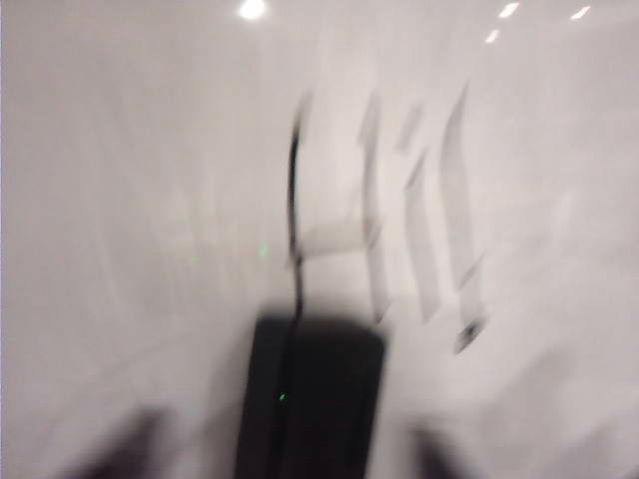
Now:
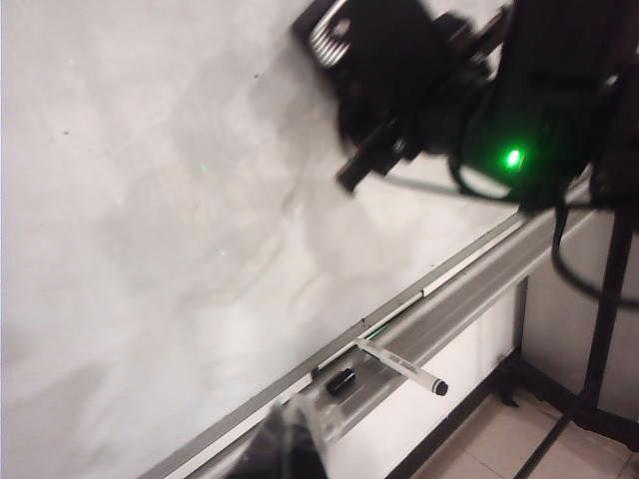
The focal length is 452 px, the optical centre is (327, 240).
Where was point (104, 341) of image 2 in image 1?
out of view
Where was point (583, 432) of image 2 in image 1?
out of view
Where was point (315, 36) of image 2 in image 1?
moved
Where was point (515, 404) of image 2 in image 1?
out of view
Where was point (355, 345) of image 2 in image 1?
out of view
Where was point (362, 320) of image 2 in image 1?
out of view
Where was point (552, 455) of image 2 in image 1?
out of view
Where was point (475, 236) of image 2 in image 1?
out of view
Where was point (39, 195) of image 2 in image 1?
out of view
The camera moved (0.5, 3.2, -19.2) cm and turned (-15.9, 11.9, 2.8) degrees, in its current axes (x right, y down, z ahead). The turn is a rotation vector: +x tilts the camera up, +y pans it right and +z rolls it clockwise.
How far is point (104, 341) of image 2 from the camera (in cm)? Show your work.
In image 1: out of view, so can't triangulate
Estimated depth ≈ 32.8 cm
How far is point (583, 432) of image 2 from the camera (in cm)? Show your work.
In image 1: out of view, so can't triangulate
Estimated depth ≈ 152.0 cm
